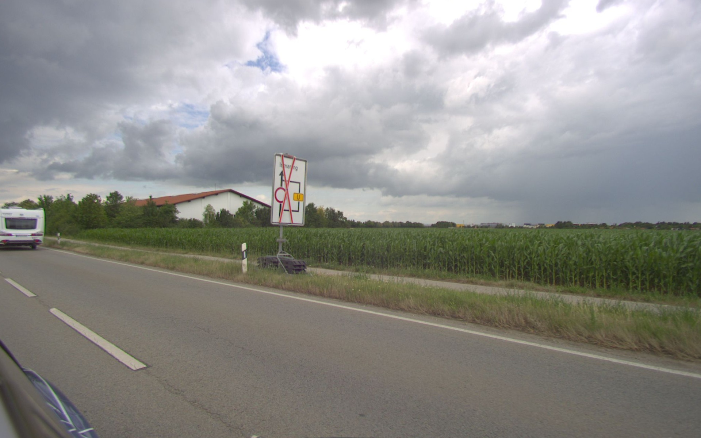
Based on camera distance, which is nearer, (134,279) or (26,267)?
(134,279)

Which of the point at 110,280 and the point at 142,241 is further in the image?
the point at 142,241

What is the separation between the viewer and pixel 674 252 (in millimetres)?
9676

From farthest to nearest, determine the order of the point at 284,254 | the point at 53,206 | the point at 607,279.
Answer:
the point at 53,206 → the point at 284,254 → the point at 607,279

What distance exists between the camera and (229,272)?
1075cm

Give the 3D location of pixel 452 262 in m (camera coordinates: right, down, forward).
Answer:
(4.01, 1.64, 13.55)

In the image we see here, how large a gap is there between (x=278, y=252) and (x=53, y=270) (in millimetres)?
9833

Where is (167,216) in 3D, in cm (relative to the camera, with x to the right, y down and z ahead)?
(-3326, -25, 6804)

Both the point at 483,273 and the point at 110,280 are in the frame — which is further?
the point at 483,273

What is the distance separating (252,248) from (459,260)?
12.7 m

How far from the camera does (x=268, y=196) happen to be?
1049 cm

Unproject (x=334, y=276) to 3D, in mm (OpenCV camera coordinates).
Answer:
(-401, 2153, 13846)

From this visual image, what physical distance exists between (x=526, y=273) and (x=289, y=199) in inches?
340

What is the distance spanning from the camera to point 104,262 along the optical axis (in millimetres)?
16578

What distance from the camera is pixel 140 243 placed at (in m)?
33.4

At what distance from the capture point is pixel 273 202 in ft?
34.5

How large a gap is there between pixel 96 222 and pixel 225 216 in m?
22.8

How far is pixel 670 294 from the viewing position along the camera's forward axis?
9.77 m

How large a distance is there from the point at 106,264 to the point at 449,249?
1480 cm

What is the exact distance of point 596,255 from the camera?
10.6 m

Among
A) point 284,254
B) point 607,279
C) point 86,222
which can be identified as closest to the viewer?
point 607,279

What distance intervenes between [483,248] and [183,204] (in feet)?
239

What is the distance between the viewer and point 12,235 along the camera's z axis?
21434 millimetres
